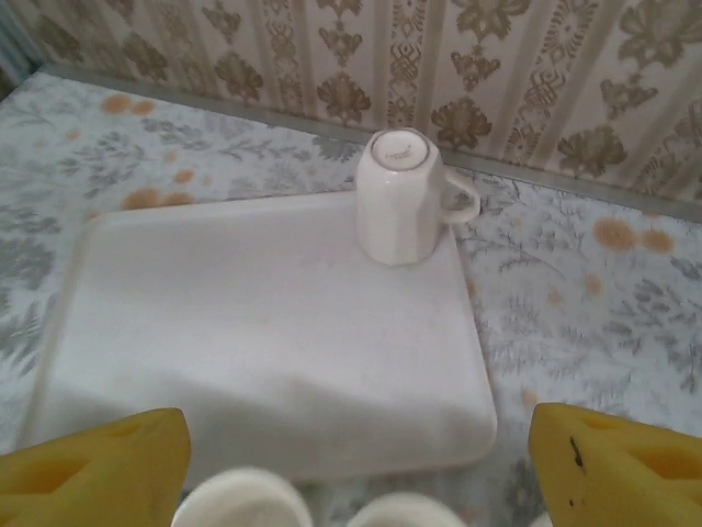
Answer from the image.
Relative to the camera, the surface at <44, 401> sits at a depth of 0.36 m.
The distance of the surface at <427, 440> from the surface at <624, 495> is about 0.29 m.
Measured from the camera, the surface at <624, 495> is 0.06 m away.
